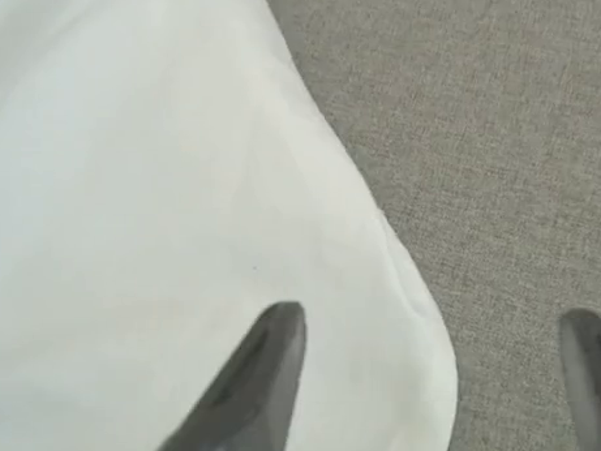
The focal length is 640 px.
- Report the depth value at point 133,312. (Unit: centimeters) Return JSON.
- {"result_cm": 18.7}
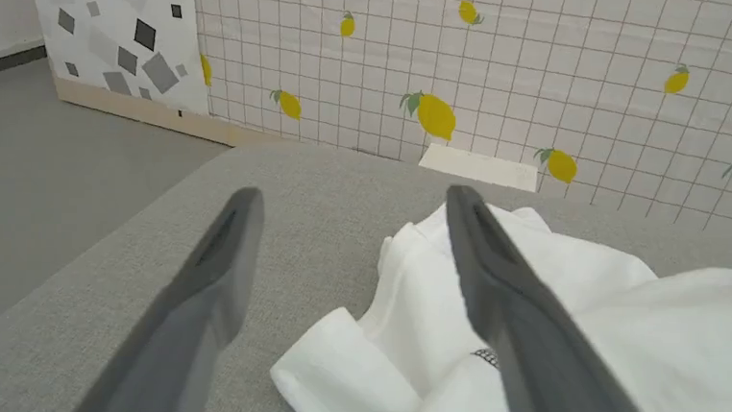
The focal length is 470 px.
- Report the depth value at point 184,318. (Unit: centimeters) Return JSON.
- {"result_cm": 7.6}
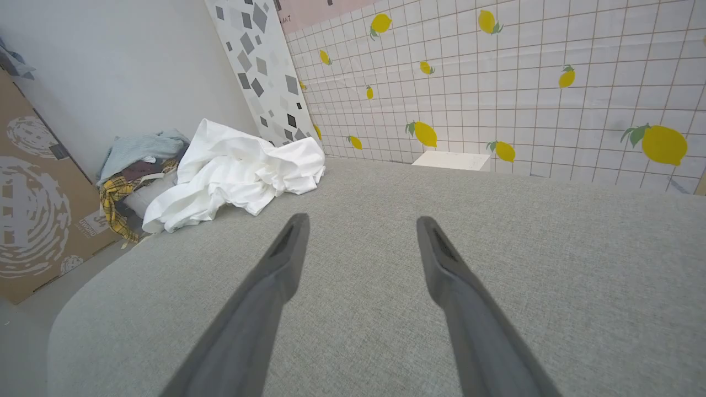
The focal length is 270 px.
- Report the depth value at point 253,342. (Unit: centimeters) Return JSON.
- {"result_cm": 6.3}
